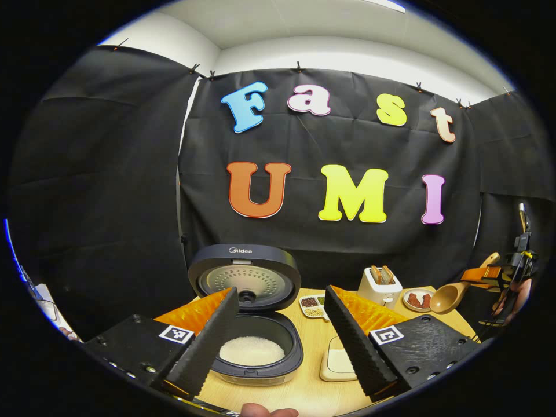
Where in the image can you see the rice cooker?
(255,348)

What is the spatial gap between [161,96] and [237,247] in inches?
37.26

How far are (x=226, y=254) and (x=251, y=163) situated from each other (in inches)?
26.03

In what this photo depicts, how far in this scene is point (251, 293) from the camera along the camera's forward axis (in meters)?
0.364

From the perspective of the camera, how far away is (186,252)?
2.988ft

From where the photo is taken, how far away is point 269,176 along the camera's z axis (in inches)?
33.29

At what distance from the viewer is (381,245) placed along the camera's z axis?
2.502 feet

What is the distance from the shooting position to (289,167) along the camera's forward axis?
0.828 metres

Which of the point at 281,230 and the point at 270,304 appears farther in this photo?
the point at 281,230

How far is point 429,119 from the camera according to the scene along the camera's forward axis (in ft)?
2.104

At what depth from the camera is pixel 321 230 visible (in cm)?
81.5

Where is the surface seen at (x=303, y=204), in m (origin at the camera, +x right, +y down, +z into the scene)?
(0.116, -0.019, 0.826)

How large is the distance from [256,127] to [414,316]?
116.3 cm

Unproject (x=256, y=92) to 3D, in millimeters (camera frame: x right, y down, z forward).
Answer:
(-124, -706, 810)

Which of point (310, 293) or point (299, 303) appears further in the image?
point (310, 293)

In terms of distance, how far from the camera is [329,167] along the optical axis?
79.9cm

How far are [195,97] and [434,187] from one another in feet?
4.649

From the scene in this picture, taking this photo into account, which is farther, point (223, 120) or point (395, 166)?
point (223, 120)
